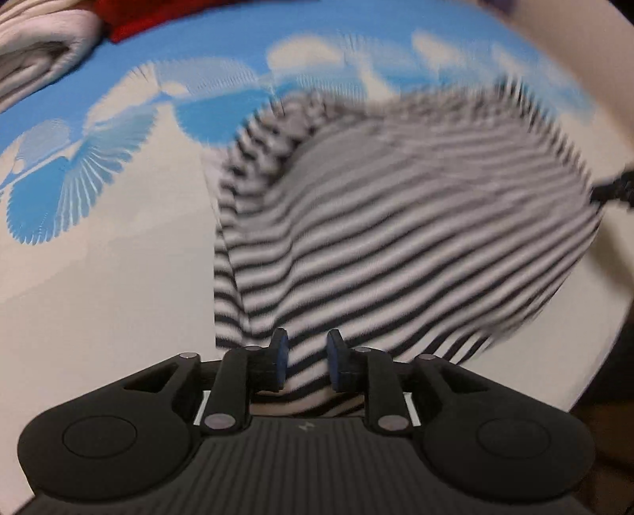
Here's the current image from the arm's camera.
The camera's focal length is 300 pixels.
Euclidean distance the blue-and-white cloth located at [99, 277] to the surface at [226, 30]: 21 inches
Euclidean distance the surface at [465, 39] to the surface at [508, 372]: 31 inches
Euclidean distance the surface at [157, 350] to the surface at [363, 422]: 8 inches
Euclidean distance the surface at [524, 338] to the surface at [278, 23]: 26 inches
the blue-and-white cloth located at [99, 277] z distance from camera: 9 inches
